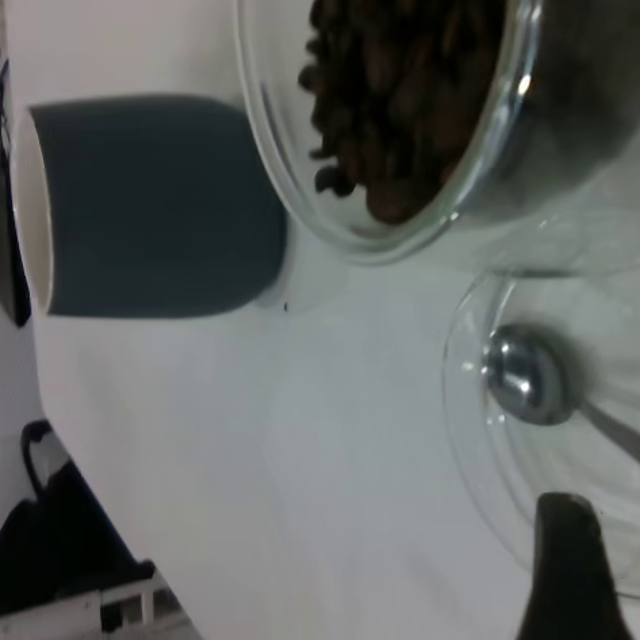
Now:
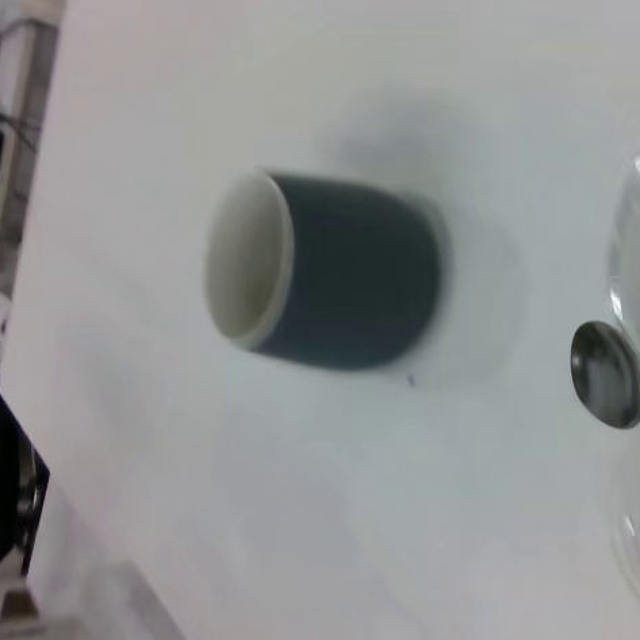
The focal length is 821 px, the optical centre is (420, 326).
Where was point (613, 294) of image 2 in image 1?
hidden
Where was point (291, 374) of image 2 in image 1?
[206, 333]
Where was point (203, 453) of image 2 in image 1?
[170, 439]
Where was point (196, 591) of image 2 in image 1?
[196, 584]
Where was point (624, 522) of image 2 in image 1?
[494, 424]
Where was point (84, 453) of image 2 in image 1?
[102, 461]
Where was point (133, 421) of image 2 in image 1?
[122, 419]
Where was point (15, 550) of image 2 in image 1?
hidden
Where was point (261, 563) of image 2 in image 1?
[230, 544]
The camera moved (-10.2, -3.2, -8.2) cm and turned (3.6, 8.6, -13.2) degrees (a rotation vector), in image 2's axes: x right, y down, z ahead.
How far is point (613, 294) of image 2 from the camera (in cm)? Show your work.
In image 1: hidden, so can't triangulate
Depth by eye ≈ 33.2 cm
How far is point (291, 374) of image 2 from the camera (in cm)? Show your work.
In image 1: (206, 333)
Lens distortion: small
Corrected for the turn = (206, 333) rotated by (-3.6, -8.6, 13.2) degrees = (67, 320)
Parallax in x = 67 - 291 = -224 px
Pixels from centre = 67 - 420 = -353 px
Depth = (focal length × move right - pixels from centre × move ahead) / parallax = (821 × (-10.2) - (-353) × (-8.2)) / (-224) = (-8374.2 - 2894.6) / (-224) = -11268.8 / (-224) = 50.3 cm
